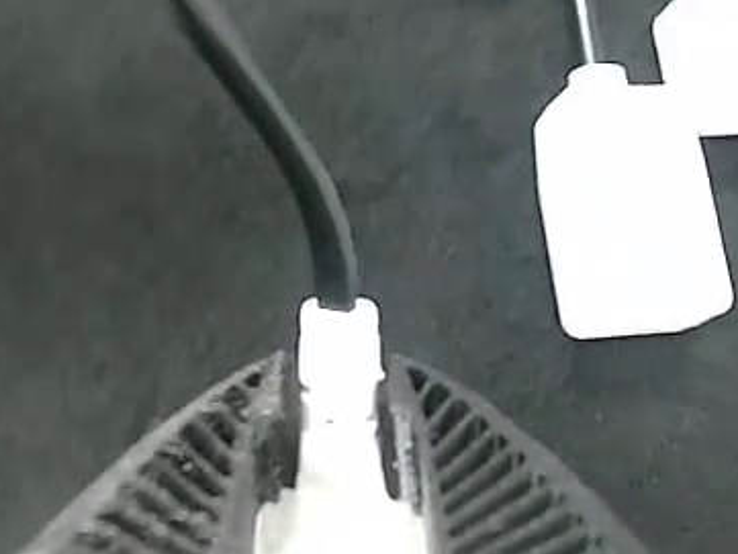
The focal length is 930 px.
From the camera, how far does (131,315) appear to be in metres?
0.18

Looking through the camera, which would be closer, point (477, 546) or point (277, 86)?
point (477, 546)

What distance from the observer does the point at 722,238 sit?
20.1 centimetres

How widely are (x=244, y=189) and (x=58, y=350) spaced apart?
1.83 inches

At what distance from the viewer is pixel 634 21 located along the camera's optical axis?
0.21 m

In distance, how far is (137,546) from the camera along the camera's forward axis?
92 mm

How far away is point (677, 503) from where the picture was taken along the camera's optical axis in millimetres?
188

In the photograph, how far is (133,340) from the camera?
0.18m

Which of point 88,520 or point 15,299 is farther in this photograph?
point 15,299

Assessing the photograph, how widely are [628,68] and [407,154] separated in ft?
0.18

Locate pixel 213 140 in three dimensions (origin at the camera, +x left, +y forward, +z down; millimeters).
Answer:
(31, 187, -28)

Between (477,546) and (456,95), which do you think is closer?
(477,546)

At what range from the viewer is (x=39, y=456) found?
0.562 feet

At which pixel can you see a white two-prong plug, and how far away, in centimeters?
[338,526], 11.9 centimeters

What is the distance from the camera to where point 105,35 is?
188mm

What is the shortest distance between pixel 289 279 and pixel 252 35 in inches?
2.04

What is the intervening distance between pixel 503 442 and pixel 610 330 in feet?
0.26

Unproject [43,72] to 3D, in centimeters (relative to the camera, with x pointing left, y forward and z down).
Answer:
(6.4, 18.5, -4.0)
